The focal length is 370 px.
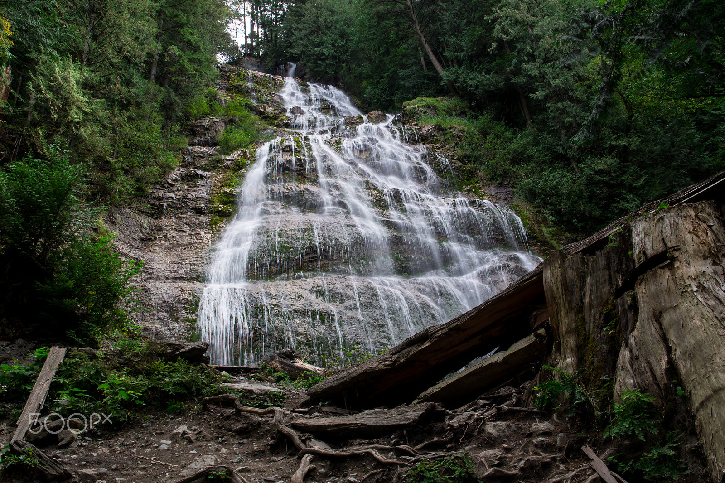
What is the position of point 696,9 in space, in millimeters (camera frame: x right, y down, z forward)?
(6946, -4827, 7613)

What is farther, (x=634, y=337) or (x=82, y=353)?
(x=82, y=353)

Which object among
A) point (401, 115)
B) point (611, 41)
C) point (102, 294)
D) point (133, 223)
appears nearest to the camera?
point (102, 294)

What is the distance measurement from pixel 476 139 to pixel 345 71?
1641 cm

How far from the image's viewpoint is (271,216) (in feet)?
40.1

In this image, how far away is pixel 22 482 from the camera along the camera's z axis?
2590 mm

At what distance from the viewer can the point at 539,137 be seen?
668 inches

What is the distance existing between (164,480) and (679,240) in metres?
4.18

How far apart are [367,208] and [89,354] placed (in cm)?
969

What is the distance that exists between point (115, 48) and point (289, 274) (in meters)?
9.45

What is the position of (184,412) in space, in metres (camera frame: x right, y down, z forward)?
(-2.19, 2.10, 4.50)

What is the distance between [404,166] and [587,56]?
7557 mm

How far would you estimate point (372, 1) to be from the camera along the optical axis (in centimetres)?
2398

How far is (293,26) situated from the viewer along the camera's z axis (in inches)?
1261

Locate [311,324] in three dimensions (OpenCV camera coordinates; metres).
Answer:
(-1.24, 2.00, 8.82)

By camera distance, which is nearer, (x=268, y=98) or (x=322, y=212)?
(x=322, y=212)

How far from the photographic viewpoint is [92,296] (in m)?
5.72

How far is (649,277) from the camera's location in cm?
254

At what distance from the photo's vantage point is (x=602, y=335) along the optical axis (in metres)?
2.87

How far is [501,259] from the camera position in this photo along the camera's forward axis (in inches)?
467

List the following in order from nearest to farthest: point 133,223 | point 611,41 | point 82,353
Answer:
point 82,353
point 611,41
point 133,223

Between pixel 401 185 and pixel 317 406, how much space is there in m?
11.9

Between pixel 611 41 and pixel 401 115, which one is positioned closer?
pixel 611 41
